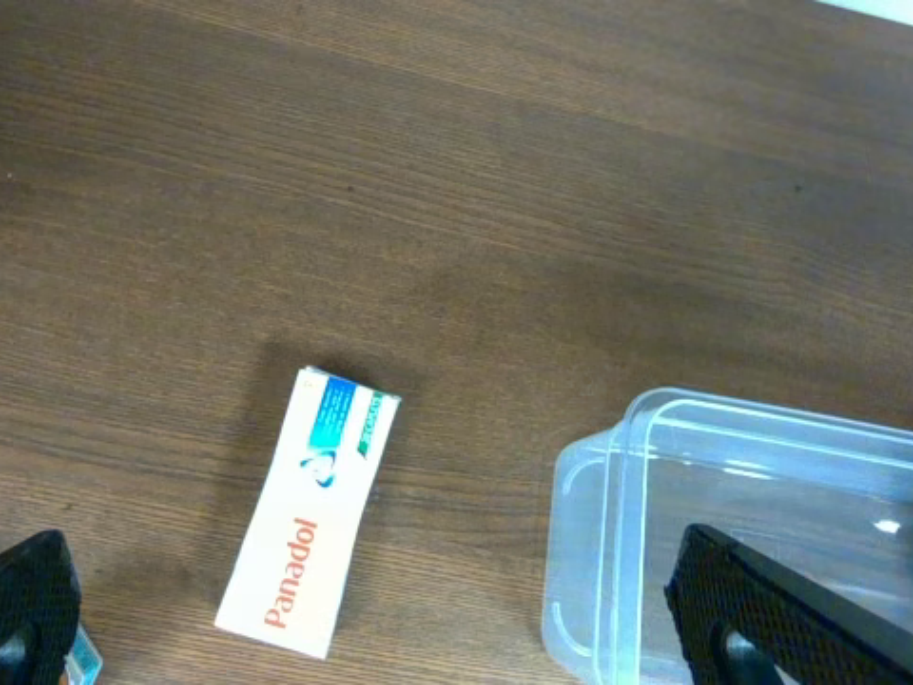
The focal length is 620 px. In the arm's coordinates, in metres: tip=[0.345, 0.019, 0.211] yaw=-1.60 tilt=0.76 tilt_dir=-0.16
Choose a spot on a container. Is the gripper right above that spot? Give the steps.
Container: pixel (849, 495)
Going straight down, the gripper lands at: (322, 540)
Offset right in the image ≈ 0.302 m
Offset up in the image ≈ 0.027 m
Image right, in the arm's axes = (cos(yaw), sin(yaw)) = (cos(-1.60), sin(-1.60)) = (-0.029, -1.000)
Image up, in the arm's axes = (-sin(yaw), cos(yaw)) = (1.000, -0.029)
Move = offset right * image right + offset up * image up = 0.302 * (-0.029, -1.000) + 0.027 * (1.000, -0.029) = (0.018, -0.303) m
Goal = tip + move = (0.345, 0.019) + (0.018, -0.303) = (0.363, -0.284) m
Distance to move = sqrt(0.018^2 + (-0.303)^2) = 0.304 m
Lined up (within 0.02 m)? 0.304 >= 0.02, so no
